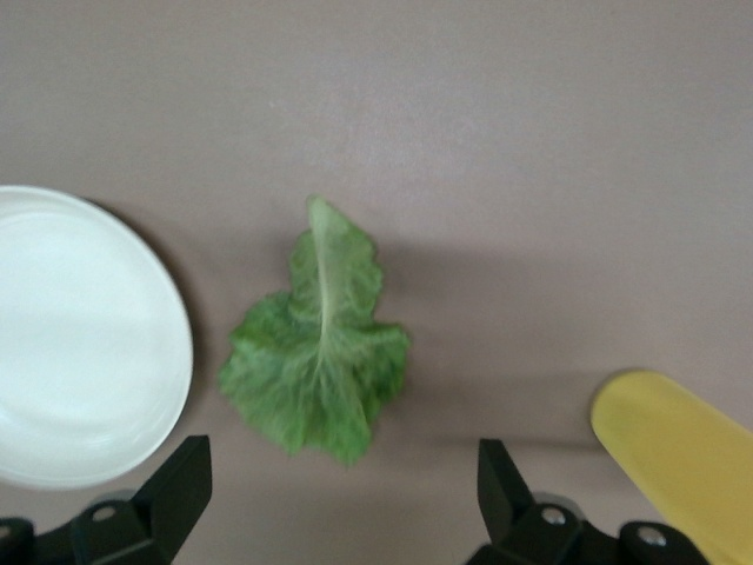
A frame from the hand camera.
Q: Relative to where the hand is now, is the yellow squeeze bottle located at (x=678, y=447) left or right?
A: right
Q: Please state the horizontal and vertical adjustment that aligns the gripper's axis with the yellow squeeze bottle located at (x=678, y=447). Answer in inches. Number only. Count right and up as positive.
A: 6.5, -1.3
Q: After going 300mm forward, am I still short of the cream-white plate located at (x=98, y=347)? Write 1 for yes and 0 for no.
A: 0
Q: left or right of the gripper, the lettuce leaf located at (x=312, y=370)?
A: left
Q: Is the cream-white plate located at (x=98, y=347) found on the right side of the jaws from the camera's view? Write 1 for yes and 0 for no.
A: 0
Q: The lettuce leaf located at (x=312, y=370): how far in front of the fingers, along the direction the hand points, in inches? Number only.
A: 5.1
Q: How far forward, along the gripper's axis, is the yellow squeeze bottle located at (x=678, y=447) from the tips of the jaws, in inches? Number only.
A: 2.6
